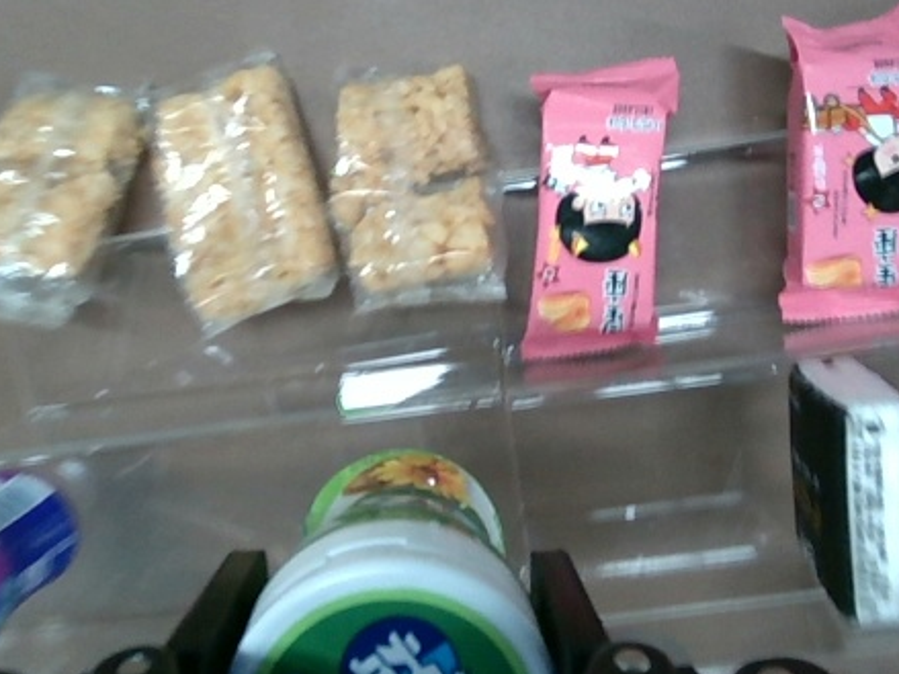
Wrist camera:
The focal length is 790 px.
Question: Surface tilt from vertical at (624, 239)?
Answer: 85°

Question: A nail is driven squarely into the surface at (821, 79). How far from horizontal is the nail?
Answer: 83°

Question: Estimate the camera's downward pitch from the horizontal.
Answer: 80°

